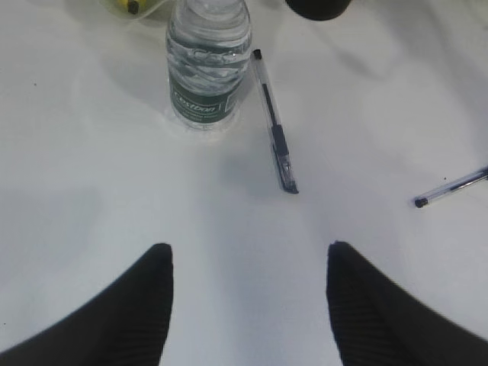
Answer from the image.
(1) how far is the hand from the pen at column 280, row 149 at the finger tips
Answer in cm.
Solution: Estimated at 24.1 centimetres.
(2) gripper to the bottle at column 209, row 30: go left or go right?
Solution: My answer: left.
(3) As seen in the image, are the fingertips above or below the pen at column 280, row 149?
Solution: In the image, the fingertips are below the pen at column 280, row 149.
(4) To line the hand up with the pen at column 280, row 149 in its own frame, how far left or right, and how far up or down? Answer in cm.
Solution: The gripper should go 3.0 centimetres right and 3.5 centimetres down.
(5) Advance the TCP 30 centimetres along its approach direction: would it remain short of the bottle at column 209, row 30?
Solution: no
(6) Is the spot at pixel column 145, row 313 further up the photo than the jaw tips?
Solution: No.
